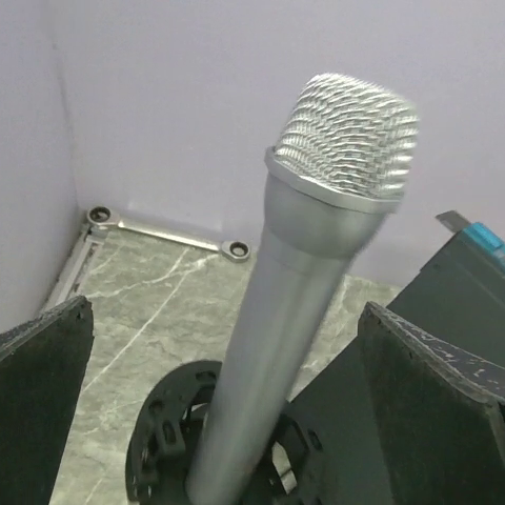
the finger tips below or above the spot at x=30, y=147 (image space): Below.
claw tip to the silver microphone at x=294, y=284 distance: 0.03 m.
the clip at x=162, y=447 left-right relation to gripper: Left.
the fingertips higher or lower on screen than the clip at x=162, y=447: Higher.
